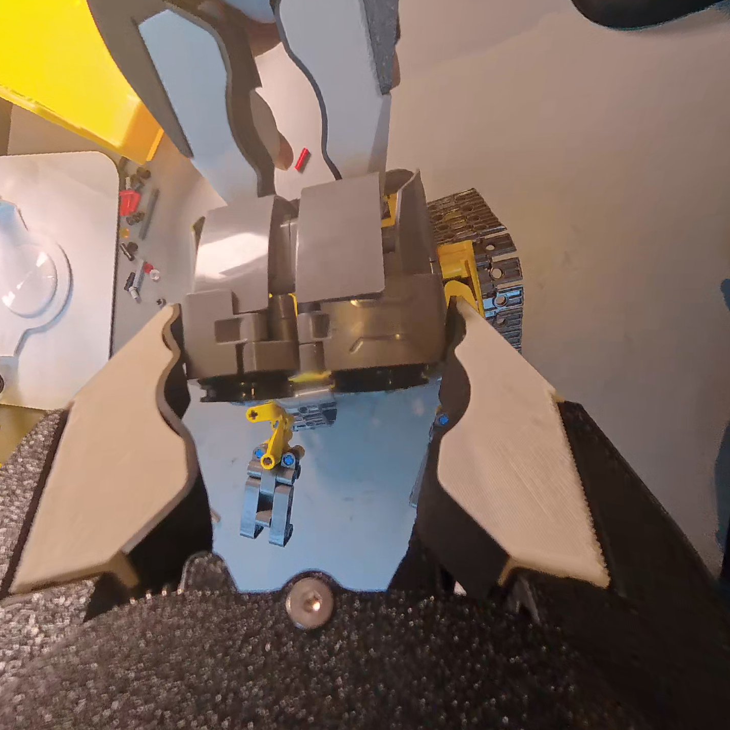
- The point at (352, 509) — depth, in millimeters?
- 304 mm.
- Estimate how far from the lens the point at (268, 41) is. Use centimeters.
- 15.9 cm.
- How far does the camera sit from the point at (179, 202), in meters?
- 0.313 m.
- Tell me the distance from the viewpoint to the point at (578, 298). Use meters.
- 0.275 m.
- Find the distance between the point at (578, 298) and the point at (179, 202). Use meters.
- 0.301 m.
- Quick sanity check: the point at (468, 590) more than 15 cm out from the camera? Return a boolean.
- False
